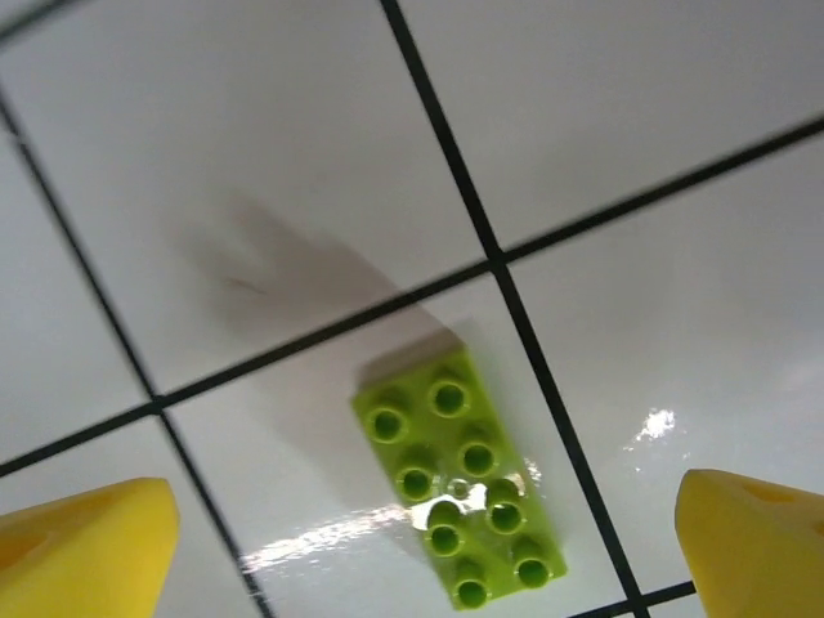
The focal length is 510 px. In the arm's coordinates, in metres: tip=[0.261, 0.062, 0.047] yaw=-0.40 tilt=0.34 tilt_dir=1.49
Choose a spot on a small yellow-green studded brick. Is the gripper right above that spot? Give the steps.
Small yellow-green studded brick: at (460, 493)
Where the gripper would land: (436, 435)
Error right in the image ≈ 0.006 m
Error up in the image ≈ -0.015 m
Image right, in the arm's axes = (cos(yaw), sin(yaw)) = (cos(-0.40), sin(-0.40)) = (0.921, -0.389)
Image up, in the arm's axes = (-sin(yaw), cos(yaw)) = (0.389, 0.921)
Move = error right × image right + error up × image up = 0.006 × (0.921, -0.389) + (-0.015) × (0.389, 0.921) = (0.000, -0.016) m
New position = tip + move = (0.261, 0.062) + (0.000, -0.016) = (0.261, 0.046) m
Distance to move = √(0.000² + (-0.016)²) = 0.016 m
Lined up (within 0.02 m)? 0.016 < 0.02, so yes
